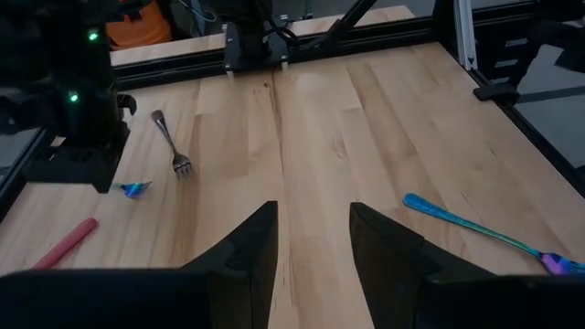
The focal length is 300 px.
Prompt: If a sensor reports each object's distance from the lens in meters, which reading would be higher, the dark metal fork at pixel x=181, y=163 or the blue-handled fork at pixel x=561, y=266?
a. the dark metal fork b. the blue-handled fork
Response: a

Prompt: Rotate this picture by 180°. Which side is the blue-handled fork at pixel x=561, y=266 on relative to the dark metal fork at pixel x=181, y=163, left or right?
a. left b. right
Response: a

Prompt: Seen from the camera, is the motion left or right when the hand shifts sideways from where the dark metal fork at pixel x=181, y=163 is to where the blue-handled fork at pixel x=561, y=266 is?
a. left b. right
Response: b

